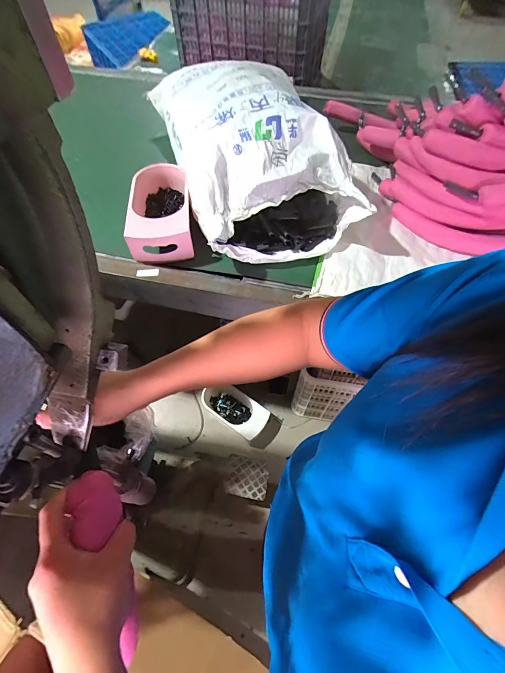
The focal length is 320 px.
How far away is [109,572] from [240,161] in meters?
0.754

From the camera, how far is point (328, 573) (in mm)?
228

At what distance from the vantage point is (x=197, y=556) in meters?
1.151

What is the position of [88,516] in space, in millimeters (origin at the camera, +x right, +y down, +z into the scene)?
(-148, 162, 292)

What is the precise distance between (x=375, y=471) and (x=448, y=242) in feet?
2.792

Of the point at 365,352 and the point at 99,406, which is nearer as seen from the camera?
the point at 365,352

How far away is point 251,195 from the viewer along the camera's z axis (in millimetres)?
741

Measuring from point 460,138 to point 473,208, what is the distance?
0.164m

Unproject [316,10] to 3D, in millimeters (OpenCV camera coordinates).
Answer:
(290, -1489, 1481)

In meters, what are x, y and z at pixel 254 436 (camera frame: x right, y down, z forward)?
(0.010, 0.430, 1.388)

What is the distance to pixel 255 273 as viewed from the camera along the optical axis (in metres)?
0.794

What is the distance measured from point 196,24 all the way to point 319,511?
6.152ft

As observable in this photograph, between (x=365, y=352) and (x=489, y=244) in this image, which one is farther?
(x=489, y=244)

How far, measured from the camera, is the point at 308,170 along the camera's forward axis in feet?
2.390

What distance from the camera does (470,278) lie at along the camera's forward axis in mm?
219

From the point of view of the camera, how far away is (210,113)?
82.0 cm

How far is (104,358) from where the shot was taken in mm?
277

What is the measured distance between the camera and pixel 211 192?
0.740m

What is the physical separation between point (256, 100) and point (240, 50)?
3.603 ft

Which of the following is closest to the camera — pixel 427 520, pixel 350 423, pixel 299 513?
pixel 427 520

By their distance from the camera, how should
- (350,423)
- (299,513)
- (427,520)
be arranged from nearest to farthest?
(427,520) → (350,423) → (299,513)

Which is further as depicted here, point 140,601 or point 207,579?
point 207,579

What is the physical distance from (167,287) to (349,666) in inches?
28.00
